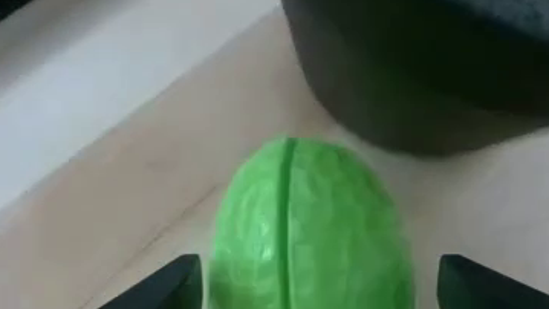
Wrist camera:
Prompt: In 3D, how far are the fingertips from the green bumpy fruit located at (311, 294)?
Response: 1cm.

